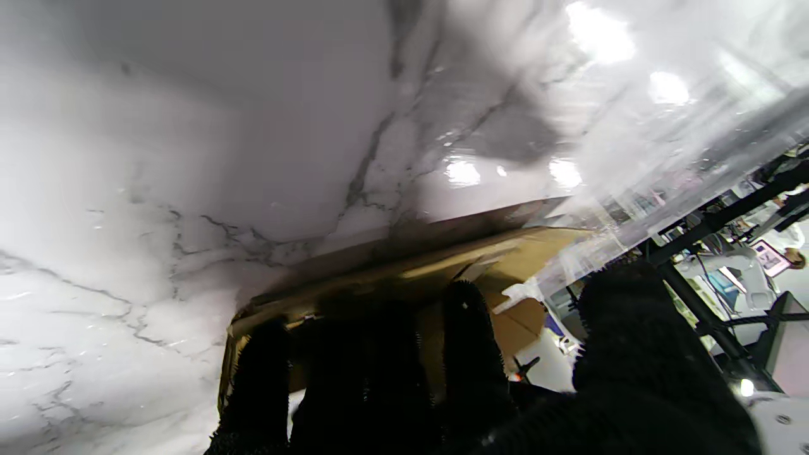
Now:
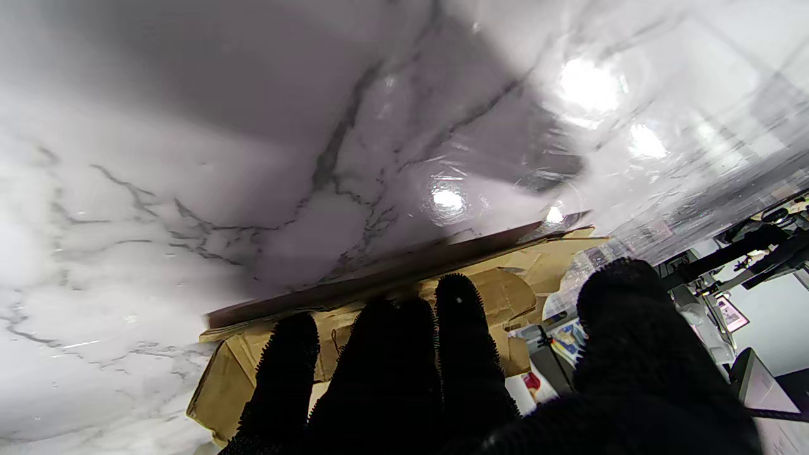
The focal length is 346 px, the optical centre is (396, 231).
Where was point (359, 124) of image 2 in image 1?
[379, 156]
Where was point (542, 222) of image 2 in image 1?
[546, 199]
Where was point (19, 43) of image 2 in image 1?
[166, 153]
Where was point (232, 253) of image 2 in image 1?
[289, 260]
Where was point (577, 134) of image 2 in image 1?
[562, 127]
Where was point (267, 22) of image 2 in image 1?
[312, 109]
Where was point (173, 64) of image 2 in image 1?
[254, 146]
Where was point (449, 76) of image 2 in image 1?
[443, 112]
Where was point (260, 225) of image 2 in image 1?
[309, 237]
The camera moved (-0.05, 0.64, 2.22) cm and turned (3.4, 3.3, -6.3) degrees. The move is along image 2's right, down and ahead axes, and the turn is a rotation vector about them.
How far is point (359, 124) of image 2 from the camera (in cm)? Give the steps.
Same point in image 1: (379, 156)
Lens distortion: small
With the camera's turn undone = (379, 156) rotated by (-3.4, -3.3, 6.3) degrees = (366, 174)
Disparity in y = 174 - 124 = 50 px
Pixels from centre = 174 - 231 = -57 px
Depth = (focal length × move down - pixels from centre × move ahead) / disparity = (346 × 0.64 - (-57) × 2.22) / 50 = (221.44 - (-126.54)) / 50 = 347.98 / 50 = 7.0 cm
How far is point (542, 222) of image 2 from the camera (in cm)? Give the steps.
Same point in image 1: (546, 199)
Lens distortion: small
With the camera's turn undone = (546, 199) rotated by (-3.4, -3.3, 6.3) degrees = (524, 235)
Disparity in x = 524 - 542 = -18 px
Pixels from centre = 524 - 396 = 128 px
Depth = (focal length × move right - pixels from centre × move ahead) / disparity = (346 × (-0.05) - 128 × 2.22) / (-18) = (-17.3 - 284.16) / (-18) = -301.46 / (-18) = 16.7 cm
